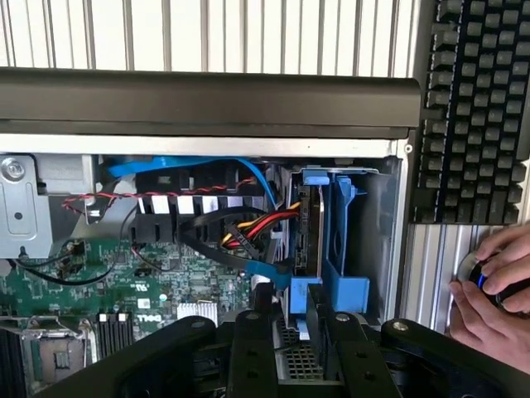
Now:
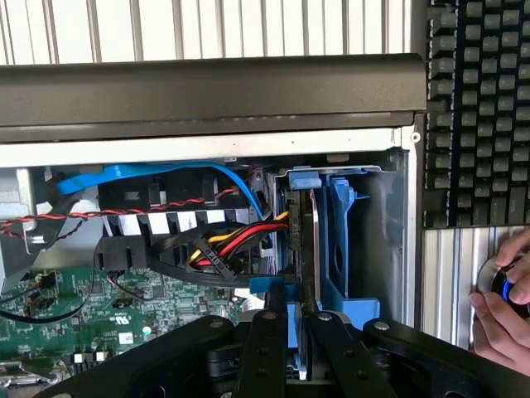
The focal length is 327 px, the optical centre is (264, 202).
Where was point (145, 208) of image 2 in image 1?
[178, 192]
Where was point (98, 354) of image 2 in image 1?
[120, 315]
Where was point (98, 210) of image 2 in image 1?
[136, 190]
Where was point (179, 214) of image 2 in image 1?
[203, 198]
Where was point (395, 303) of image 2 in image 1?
[382, 283]
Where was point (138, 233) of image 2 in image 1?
[167, 212]
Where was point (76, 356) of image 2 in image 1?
[101, 315]
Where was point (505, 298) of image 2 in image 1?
[480, 288]
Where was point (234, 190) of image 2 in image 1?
[252, 180]
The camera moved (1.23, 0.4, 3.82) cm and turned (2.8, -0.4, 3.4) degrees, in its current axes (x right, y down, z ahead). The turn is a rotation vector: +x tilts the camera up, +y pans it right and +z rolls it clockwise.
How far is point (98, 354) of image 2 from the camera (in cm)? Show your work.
In image 1: (120, 315)
Lens distortion: small
With the camera's turn undone = (120, 315) rotated by (-2.8, 0.4, -3.4) degrees = (128, 341)
Parallax in x = 128 - 98 = 30 px
Pixels from centre = 128 - 264 = -136 px
Depth = (focal length · move right - pixels from centre · move ahead) / parallax = (327 · 1.23 - (-136) · 3.82) / 30 = (402.21 - (-519.52)) / 30 = 921.73 / 30 = 30.7 cm
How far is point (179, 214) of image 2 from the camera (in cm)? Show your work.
In image 1: (203, 198)
Lens distortion: small
With the camera's turn undone = (203, 198) rotated by (-2.8, 0.4, -3.4) degrees = (206, 218)
Parallax in x = 206 - 179 = 27 px
Pixels from centre = 206 - 264 = -58 px
Depth = (focal length · move right - pixels from centre · move ahead) / parallax = (327 · 1.23 - (-58) · 3.82) / 27 = (402.21 - (-221.56)) / 27 = 623.77 / 27 = 23.1 cm
